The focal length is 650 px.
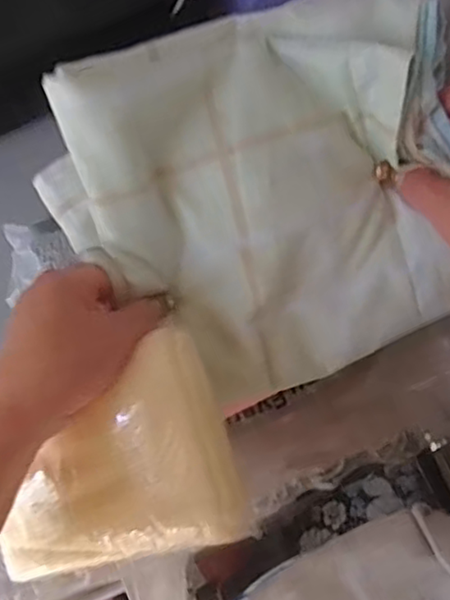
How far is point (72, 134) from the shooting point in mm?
343

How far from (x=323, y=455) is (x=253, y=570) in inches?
34.49

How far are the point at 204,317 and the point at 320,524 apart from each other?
1.020 m

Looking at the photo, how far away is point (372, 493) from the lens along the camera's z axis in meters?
1.294

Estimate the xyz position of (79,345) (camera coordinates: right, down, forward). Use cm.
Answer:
(-7.5, 2.4, 33.5)

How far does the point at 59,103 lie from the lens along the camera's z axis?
1.106 ft

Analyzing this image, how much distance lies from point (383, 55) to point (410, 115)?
35mm

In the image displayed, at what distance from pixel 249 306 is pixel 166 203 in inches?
3.00

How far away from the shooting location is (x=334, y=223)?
39.0 cm

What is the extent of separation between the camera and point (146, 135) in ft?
1.192

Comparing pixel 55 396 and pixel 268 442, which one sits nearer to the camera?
pixel 55 396

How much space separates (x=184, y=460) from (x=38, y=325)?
102mm

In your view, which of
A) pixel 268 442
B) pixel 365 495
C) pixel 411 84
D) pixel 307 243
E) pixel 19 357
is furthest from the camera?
pixel 365 495

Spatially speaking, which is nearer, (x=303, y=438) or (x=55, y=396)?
(x=55, y=396)

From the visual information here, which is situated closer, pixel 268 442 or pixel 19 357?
pixel 19 357

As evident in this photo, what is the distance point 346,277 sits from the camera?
393 millimetres

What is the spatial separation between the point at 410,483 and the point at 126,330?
110.9 centimetres

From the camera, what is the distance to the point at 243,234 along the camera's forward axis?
0.382 meters

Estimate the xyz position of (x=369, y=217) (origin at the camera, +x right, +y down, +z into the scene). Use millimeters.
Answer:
(86, -48, 391)

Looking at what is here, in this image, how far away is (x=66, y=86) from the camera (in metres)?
0.337

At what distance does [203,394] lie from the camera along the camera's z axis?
34.6cm

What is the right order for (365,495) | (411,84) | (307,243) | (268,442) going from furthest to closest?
(365,495)
(268,442)
(307,243)
(411,84)

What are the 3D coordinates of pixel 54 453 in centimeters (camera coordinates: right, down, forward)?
(-9.7, 8.7, 36.1)
